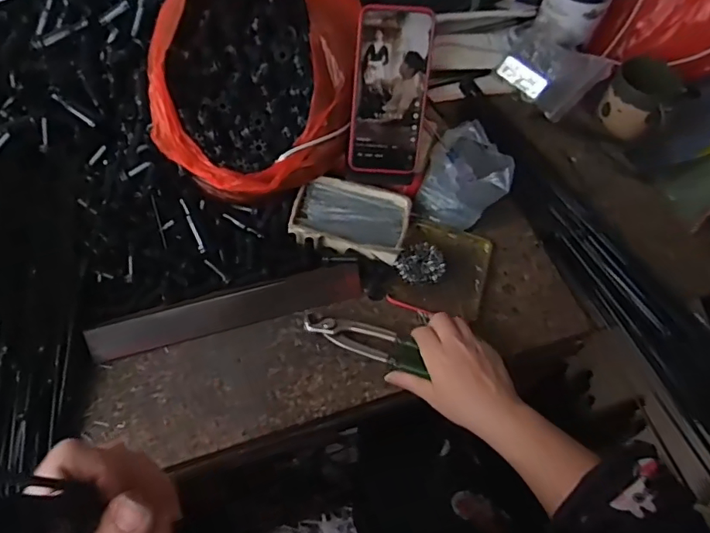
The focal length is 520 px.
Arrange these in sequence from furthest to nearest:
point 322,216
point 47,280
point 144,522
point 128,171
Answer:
1. point 322,216
2. point 128,171
3. point 47,280
4. point 144,522

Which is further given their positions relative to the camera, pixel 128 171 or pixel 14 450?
pixel 128 171

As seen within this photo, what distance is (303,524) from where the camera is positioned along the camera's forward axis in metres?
1.103

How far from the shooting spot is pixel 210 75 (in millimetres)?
560

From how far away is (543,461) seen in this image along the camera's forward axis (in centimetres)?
43.3

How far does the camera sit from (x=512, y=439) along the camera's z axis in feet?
1.464

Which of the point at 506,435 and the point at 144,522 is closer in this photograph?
the point at 144,522

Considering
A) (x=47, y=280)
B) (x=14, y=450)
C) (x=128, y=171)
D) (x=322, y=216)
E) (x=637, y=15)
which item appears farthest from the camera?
(x=637, y=15)

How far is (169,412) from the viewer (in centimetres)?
48.6

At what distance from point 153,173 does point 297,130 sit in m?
0.164

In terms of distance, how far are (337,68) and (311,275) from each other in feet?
0.733

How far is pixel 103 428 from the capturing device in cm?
47.2

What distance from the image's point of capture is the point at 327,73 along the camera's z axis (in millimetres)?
575

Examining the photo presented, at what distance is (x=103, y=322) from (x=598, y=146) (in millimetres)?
665

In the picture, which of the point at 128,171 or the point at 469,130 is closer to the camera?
the point at 128,171

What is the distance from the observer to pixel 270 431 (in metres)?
0.487

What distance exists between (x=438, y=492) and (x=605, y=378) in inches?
32.96

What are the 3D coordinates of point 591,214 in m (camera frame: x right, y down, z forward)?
(0.282, -0.061, 0.653)

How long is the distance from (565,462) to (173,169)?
0.477 m

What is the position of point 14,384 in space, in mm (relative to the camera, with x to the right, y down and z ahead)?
(-311, 108, 451)

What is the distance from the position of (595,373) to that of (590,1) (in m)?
0.843

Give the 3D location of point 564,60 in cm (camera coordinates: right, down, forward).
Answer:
(28.3, -27.9, 75.2)

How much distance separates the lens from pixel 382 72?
0.566 meters
